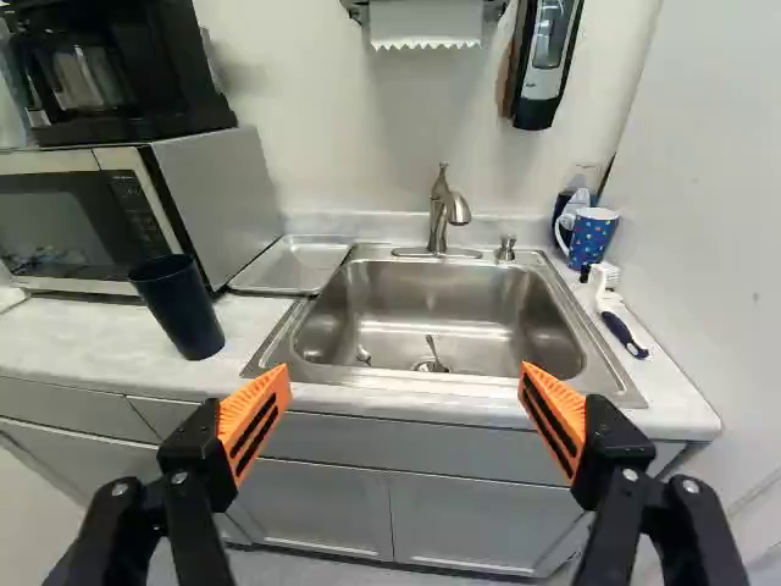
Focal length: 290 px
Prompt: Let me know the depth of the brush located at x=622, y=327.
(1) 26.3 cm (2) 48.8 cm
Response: (2) 48.8 cm

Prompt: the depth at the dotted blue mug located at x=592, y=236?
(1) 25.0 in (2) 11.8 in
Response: (1) 25.0 in

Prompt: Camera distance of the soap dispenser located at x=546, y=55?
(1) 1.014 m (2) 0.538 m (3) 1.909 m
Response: (2) 0.538 m

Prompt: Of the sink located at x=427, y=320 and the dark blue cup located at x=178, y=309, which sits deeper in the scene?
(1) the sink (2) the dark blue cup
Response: (1) the sink

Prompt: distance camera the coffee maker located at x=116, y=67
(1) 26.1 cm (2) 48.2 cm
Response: (2) 48.2 cm

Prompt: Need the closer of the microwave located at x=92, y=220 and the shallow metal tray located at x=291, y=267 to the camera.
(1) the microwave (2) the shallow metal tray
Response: (1) the microwave

